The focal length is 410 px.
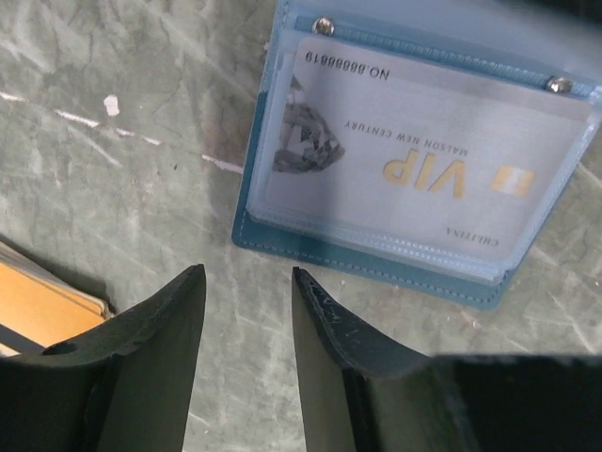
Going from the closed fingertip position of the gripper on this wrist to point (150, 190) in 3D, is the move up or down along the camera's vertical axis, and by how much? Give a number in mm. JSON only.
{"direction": "up", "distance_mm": 32}

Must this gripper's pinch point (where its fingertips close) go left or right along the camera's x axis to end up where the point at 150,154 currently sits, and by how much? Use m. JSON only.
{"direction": "left", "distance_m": 0.037}

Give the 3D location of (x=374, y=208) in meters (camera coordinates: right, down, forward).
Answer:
(0.024, -0.006, 0.140)

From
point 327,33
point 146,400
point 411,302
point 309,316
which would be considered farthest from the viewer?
point 411,302

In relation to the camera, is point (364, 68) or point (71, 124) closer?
point (364, 68)

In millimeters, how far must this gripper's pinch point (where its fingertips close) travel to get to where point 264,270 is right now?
20

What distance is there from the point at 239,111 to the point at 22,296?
12.9cm

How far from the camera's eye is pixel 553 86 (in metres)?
0.122

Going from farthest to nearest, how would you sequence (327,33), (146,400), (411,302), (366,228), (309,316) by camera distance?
(411,302) > (366,228) > (327,33) > (309,316) > (146,400)

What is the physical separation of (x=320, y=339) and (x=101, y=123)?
0.385 feet

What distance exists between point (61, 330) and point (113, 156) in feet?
0.288

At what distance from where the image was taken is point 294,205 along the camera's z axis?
5.55 inches

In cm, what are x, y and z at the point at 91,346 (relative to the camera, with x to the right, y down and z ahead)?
(-3.9, 2.3, 7.3)

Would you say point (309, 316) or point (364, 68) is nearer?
point (309, 316)

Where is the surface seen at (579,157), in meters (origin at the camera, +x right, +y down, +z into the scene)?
(0.082, -0.020, 0.127)

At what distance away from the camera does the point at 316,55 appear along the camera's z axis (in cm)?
11.9

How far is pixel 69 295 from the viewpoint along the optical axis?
168mm

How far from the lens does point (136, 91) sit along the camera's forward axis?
0.458 feet

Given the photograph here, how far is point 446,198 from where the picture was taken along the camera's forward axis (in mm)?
136

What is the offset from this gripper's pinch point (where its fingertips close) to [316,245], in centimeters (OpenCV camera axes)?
(2.5, -1.1, 0.5)

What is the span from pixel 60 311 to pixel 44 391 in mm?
153

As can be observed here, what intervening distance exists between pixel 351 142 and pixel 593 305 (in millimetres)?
116

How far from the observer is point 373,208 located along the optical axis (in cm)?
14.0

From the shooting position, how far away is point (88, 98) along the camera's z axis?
0.141 m

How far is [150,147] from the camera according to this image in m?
0.148

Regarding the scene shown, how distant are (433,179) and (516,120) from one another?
2.8 cm
